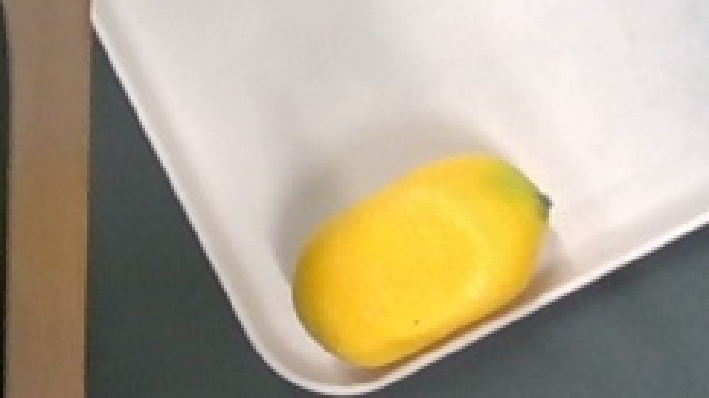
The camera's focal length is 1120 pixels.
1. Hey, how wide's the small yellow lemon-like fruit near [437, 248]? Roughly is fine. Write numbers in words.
Five centimetres.
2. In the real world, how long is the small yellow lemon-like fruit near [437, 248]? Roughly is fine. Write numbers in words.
Eight centimetres.
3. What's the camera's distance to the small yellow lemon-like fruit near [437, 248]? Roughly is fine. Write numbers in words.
Thirty-three centimetres.
